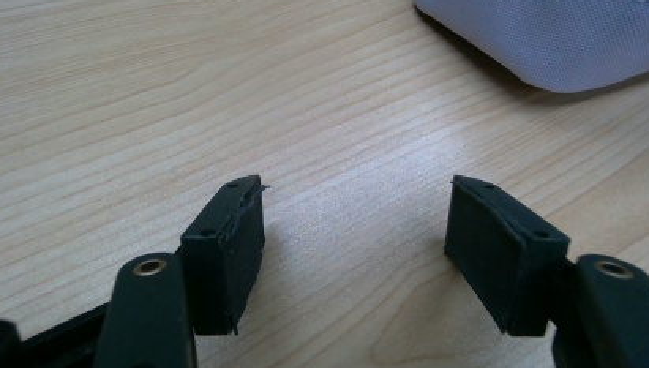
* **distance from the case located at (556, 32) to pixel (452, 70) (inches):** 1.6
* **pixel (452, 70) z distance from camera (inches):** 5.7
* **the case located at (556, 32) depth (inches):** 4.5
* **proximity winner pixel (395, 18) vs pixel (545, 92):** pixel (545, 92)
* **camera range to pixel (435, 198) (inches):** 4.6
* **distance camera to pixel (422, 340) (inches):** 3.7
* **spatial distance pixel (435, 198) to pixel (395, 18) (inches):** 3.8
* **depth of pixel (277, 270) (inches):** 4.1
